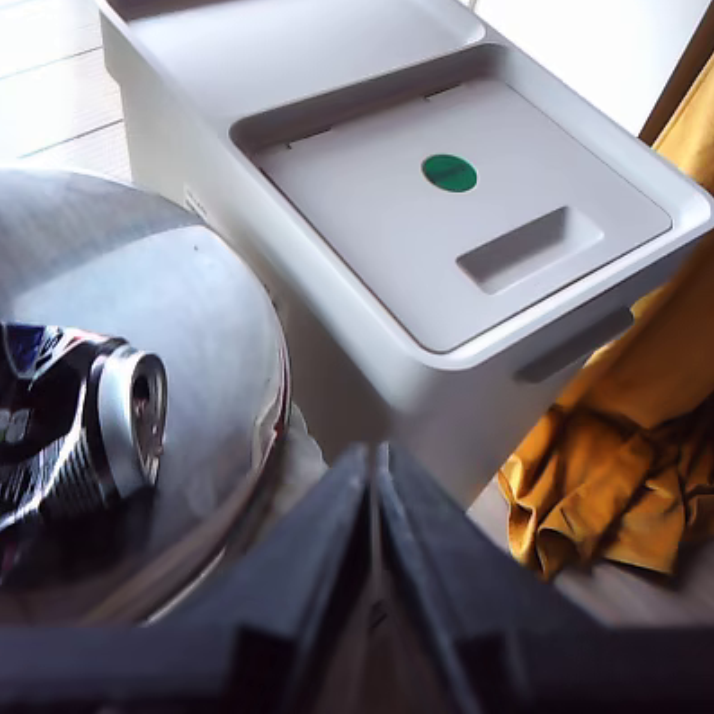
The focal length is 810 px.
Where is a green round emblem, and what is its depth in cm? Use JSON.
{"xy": [446, 171], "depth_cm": 52.1}
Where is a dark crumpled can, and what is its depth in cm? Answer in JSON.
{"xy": [9, 427], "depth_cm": 33.0}
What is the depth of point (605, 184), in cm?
53.3
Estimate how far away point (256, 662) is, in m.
0.06
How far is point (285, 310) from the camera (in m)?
0.47
